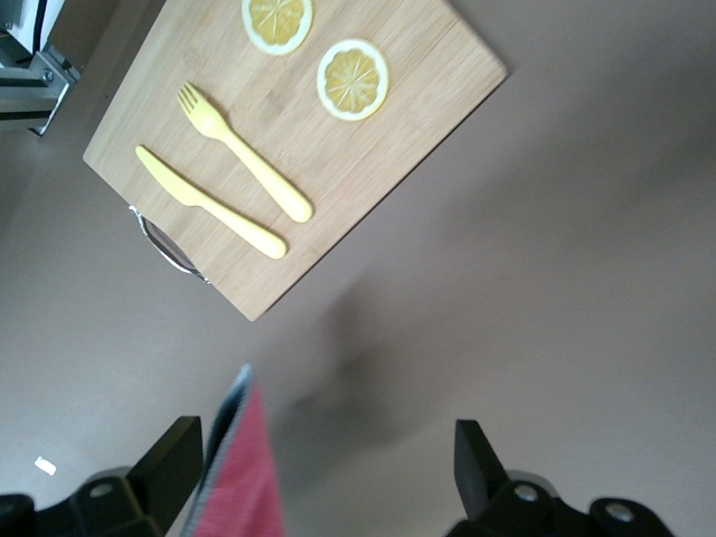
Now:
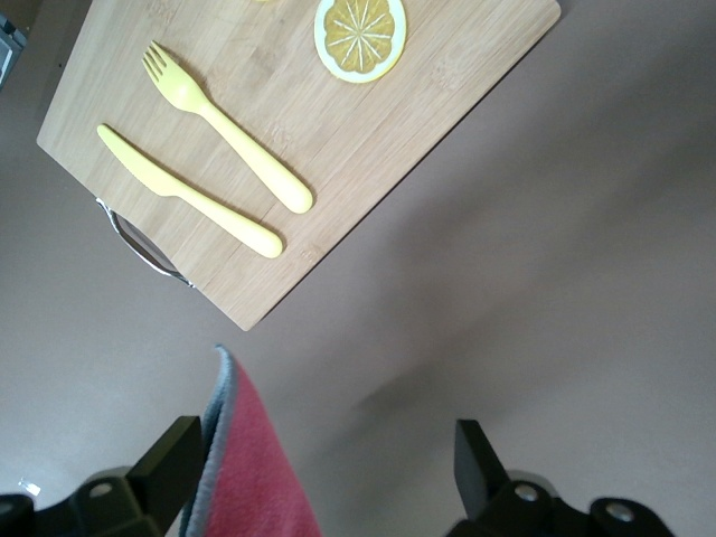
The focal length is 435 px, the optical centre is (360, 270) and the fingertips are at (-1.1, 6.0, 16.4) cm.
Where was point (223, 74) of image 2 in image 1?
[242, 109]
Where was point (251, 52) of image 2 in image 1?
[266, 93]
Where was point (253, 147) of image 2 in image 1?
[264, 167]
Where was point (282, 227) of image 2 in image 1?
[286, 233]
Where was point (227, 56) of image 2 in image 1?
[247, 95]
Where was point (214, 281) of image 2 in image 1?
[227, 277]
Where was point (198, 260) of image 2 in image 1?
[214, 259]
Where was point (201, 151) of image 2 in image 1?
[222, 169]
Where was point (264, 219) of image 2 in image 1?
[271, 227]
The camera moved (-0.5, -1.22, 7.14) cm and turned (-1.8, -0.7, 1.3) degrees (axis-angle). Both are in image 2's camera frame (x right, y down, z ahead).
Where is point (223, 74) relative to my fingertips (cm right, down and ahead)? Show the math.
In image 1: (242, 109)
Lens distortion: small
Corrected for the turn = (242, 109) rotated by (1.8, 0.7, -1.3) degrees = (242, 97)
Disparity in y = 97 − 74 = 23 px
Pixels from centre = 97 − 270 = -173 px
Depth = (focal length × move down − pixels from centre × move ahead) / disparity = (435 × (-1.22) − (-173) × 7.14) / 23 = (-530.7 − (-1235.22)) / 23 = 704.52 / 23 = 30.6 cm
Right of the camera ≈ -9.8 cm
Down from the camera ≈ -13.9 cm
From the fingertips = (right, down, depth) − fingertips = (-9.8, -13.9, 30.6) − (-1.1, 6.0, 16.4) = (-8.7, -19.9, 14.2) cm
Between the fingers? no
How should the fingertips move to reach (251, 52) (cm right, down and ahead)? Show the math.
In image 1: (266, 93)
Lens distortion: small
Corrected for the turn = (266, 93) rotated by (1.8, 0.7, -1.3) degrees = (266, 80)
Disparity in y = 80 − 52 = 28 px
Pixels from centre = 80 − 270 = -190 px
Depth = (focal length × move down − pixels from centre × move ahead) / disparity = (435 × (-1.22) − (-190) × 7.14) / 28 = (-530.7 − (-1356.6)) / 28 = 825.9 / 28 = 29.5 cm
Right of the camera ≈ -7.5 cm
Down from the camera ≈ -14.9 cm
From the fingertips = (right, down, depth) − fingertips = (-7.5, -14.9, 29.5) − (-1.1, 6.0, 16.4) = (-6.4, -20.9, 13.1) cm
Between the fingers? no
